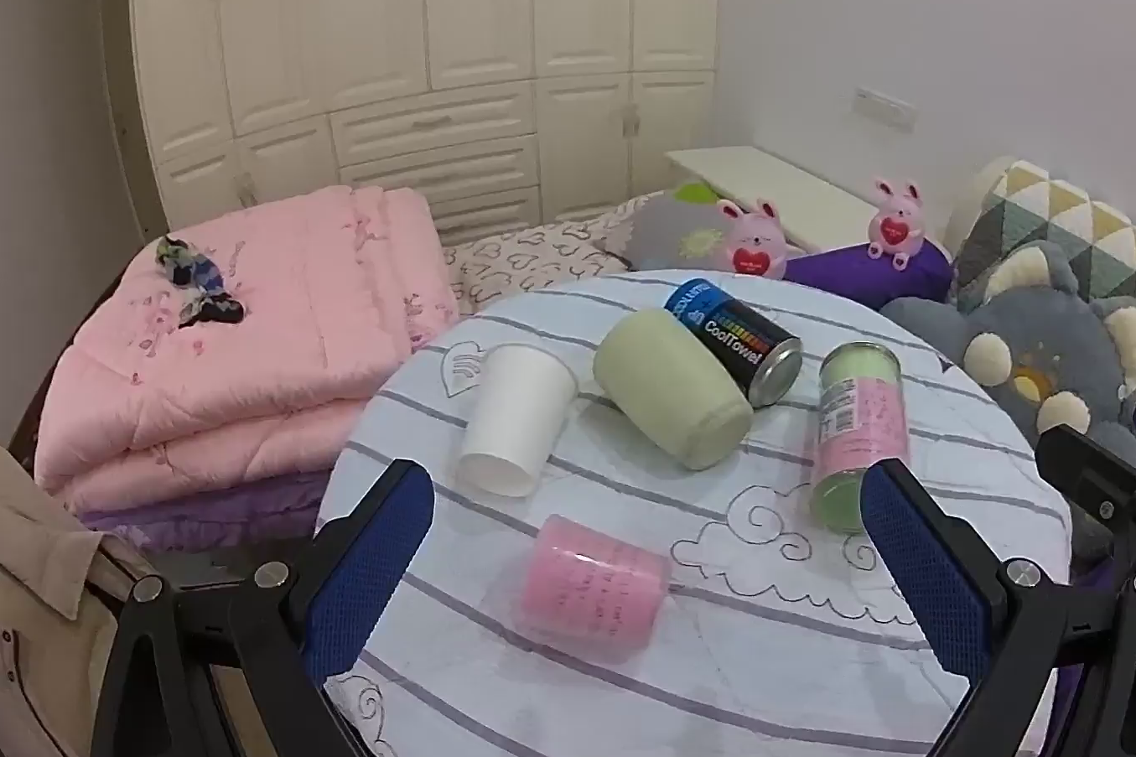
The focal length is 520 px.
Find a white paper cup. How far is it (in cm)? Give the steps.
Pixel: (526, 389)
Opposite edges: (473, 411), (559, 433)
Size in the image = √((559 - 473)² + (433 - 411)²) = 89 px
Physical size ≈ 5.9 cm
Depth = focal length × physical size / size in the image = 520 × 5.9 / 89 = 34.5 cm
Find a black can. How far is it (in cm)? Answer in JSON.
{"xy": [764, 358], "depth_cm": 36.9}
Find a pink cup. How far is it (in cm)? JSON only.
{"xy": [592, 585], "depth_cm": 21.9}
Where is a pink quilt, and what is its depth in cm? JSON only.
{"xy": [350, 320], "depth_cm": 80.1}
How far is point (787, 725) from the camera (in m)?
0.193
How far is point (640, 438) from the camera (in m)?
0.371
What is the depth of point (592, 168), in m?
2.081
